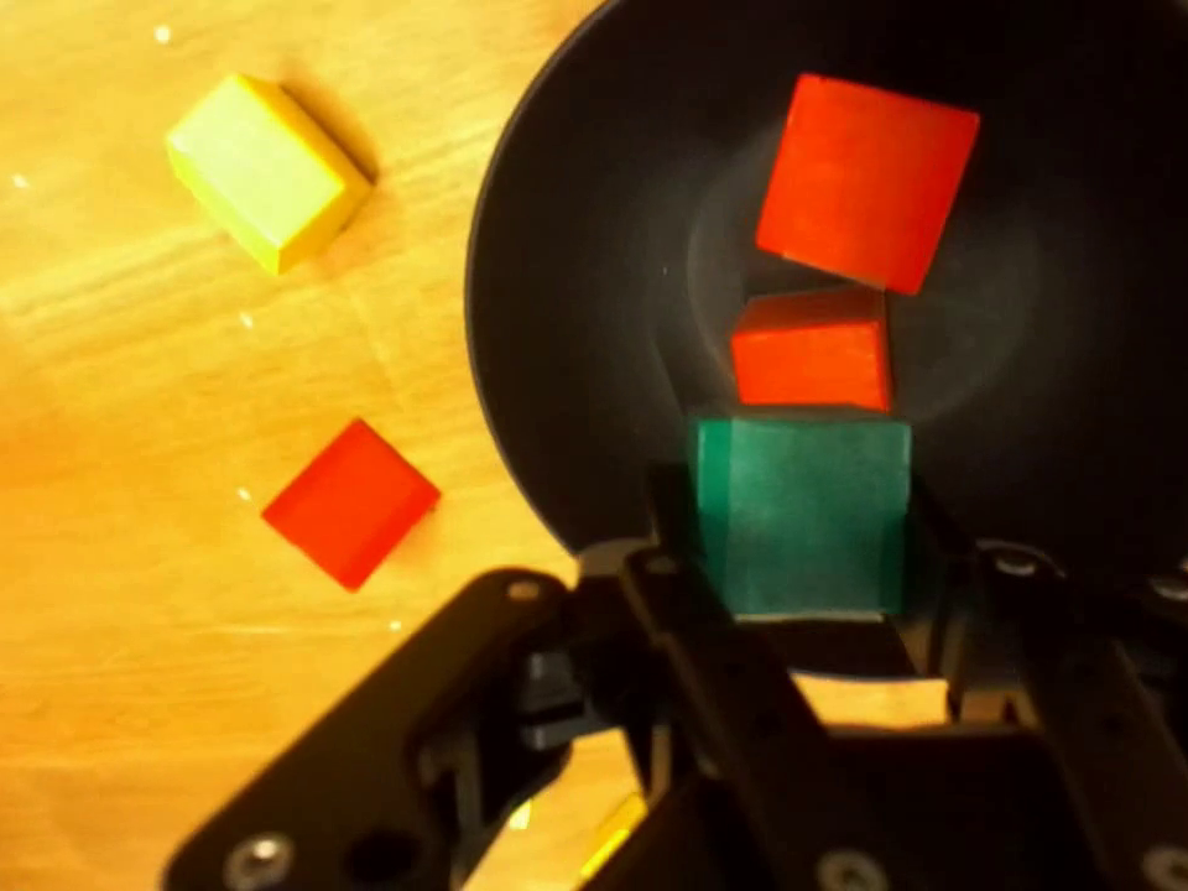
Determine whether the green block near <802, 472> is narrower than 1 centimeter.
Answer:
no
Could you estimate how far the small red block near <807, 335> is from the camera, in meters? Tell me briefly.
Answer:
The small red block near <807, 335> sits 0.224 meters from the camera.
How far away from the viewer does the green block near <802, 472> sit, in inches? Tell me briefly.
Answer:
Seen from the camera, the green block near <802, 472> lies at a depth of 5.7 inches.
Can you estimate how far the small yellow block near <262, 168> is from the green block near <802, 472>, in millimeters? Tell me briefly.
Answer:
From the green block near <802, 472> to the small yellow block near <262, 168> it is 179 millimeters.
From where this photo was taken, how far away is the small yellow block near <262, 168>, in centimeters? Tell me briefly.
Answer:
The camera sees the small yellow block near <262, 168> at a depth of 24.3 centimeters.
